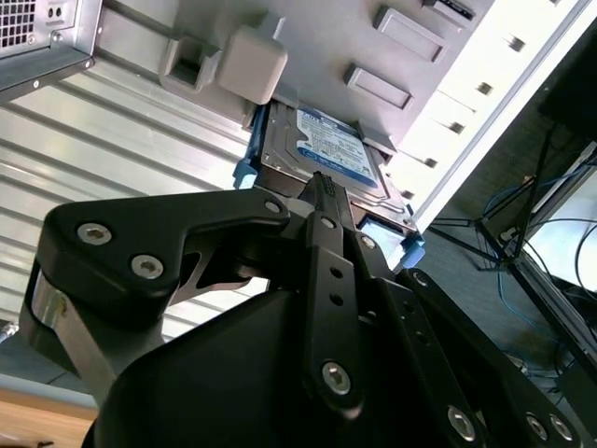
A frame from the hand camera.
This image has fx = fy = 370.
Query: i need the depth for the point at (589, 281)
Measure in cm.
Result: 139.1 cm.
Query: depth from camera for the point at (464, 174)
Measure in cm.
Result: 36.9 cm.
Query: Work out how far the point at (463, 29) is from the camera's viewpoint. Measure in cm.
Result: 29.0 cm.
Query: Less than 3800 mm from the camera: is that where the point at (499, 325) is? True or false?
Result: True.
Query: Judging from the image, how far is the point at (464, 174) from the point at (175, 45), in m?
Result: 0.287 m.
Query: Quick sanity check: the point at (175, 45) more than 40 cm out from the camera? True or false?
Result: False.
